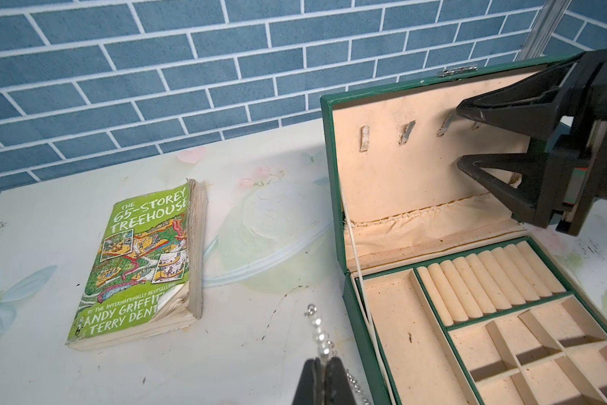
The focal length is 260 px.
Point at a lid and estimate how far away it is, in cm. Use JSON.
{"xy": [420, 210], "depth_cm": 28.3}
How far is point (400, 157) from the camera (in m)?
0.240
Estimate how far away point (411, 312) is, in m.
0.265
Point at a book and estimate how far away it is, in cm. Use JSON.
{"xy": [142, 297], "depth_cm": 29.0}
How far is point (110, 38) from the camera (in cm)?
37.7
